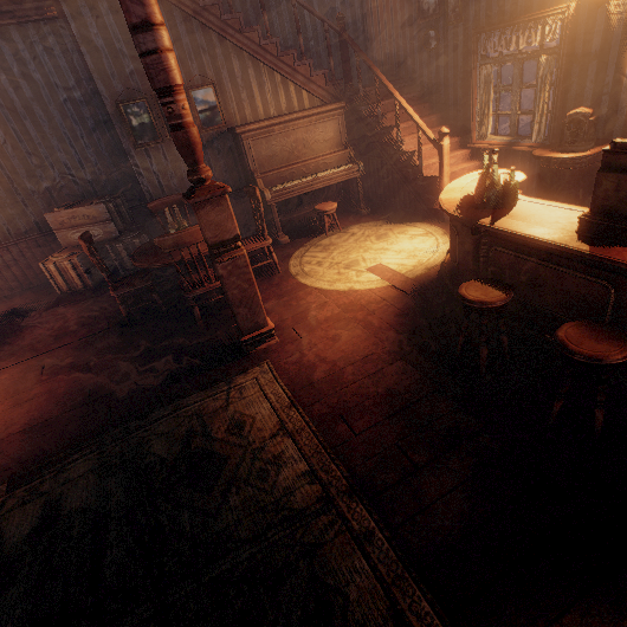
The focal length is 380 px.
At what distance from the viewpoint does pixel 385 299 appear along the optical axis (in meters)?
4.41

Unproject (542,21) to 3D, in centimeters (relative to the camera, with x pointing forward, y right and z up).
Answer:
(487, 296, 375)

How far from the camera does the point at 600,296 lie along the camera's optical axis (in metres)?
2.61

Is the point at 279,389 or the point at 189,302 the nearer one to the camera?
the point at 279,389

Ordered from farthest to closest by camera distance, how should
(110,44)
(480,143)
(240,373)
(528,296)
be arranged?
(480,143)
(110,44)
(240,373)
(528,296)

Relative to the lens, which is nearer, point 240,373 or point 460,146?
point 240,373

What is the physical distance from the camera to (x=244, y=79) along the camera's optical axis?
6.41 metres

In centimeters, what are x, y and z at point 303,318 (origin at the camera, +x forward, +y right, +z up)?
(443, -11, -7)

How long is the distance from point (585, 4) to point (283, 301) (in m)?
5.02

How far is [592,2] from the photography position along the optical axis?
172 inches

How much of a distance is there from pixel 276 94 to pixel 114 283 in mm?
4283

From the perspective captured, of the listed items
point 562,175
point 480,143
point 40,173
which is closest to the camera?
point 562,175

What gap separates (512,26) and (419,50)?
207 cm

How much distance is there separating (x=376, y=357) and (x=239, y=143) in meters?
4.61

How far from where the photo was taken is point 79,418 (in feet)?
12.2

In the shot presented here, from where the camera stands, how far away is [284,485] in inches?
101

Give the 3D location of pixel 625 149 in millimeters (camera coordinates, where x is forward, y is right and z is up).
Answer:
(2370, 1999, 1044)

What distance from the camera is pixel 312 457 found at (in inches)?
107

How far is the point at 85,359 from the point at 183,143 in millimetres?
2998

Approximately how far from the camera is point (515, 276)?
323cm

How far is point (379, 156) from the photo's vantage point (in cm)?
709

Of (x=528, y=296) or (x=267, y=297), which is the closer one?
(x=528, y=296)

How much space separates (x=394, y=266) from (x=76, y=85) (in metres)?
6.12
